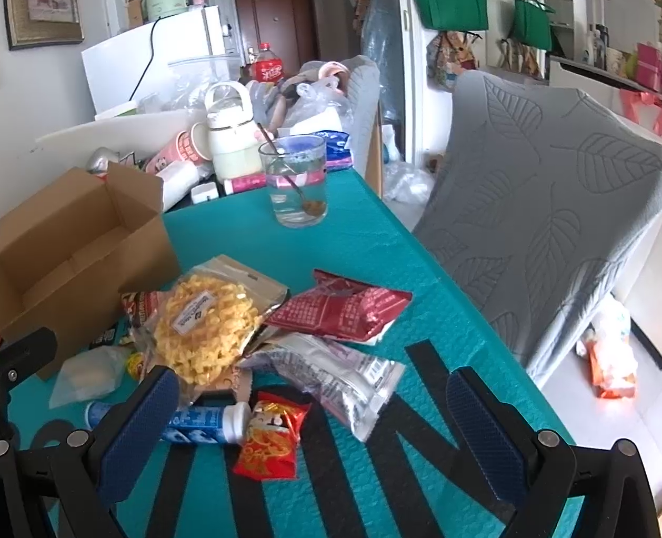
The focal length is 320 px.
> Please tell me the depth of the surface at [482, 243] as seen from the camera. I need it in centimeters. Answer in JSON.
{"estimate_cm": 49}
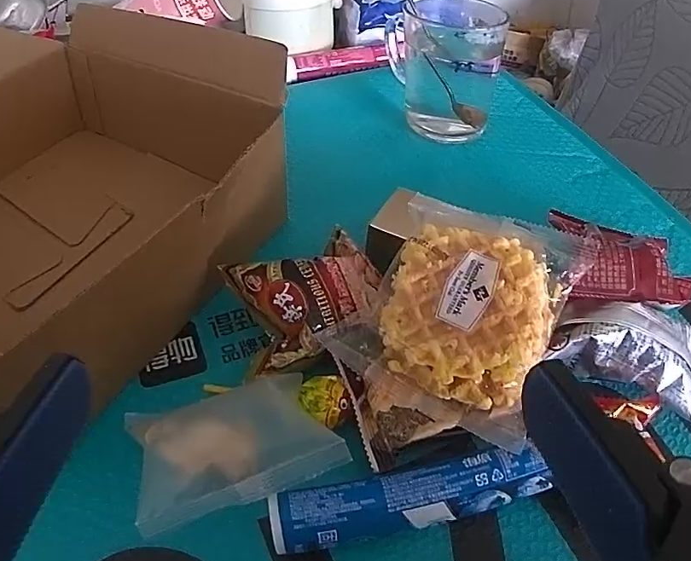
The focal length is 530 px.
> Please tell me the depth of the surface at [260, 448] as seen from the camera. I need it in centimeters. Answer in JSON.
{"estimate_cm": 22}
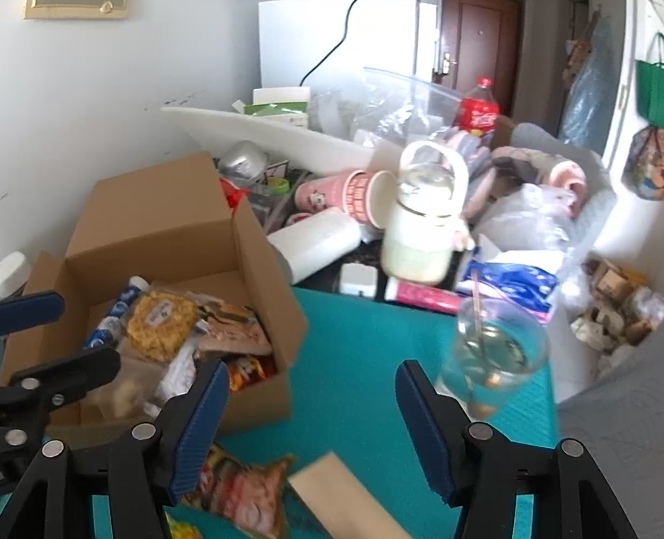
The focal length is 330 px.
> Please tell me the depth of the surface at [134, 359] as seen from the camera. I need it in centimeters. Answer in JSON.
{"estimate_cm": 28}
